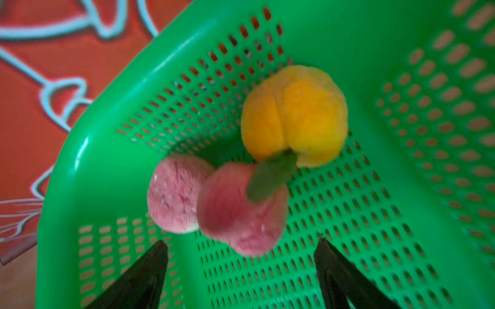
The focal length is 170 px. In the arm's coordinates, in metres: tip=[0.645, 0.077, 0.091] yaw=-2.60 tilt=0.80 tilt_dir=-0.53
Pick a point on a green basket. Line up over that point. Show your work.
Green basket: pixel (399, 202)
Spot straight below the gripper: (251, 243)
Gap right in the image ≈ 0.087 m
Gap up in the image ≈ 0.024 m
Image right, in the arm's axes = (cos(yaw), sin(yaw)) = (cos(-2.60), sin(-2.60)) = (-0.857, -0.516)
Image up, in the arm's axes = (-sin(yaw), cos(yaw)) = (0.516, -0.857)
Move = gap right × image right + gap up × image up = 0.087 × (-0.857, -0.516) + 0.024 × (0.516, -0.857) = (-0.062, -0.065) m
Goal = tip + move = (0.645, 0.077) + (-0.062, -0.065) = (0.583, 0.012) m
Length of the move = √((-0.062)² + (-0.065)²) = 0.090 m
Lined up already (within 0.02 m)? 0.090 ≥ 0.02, so no
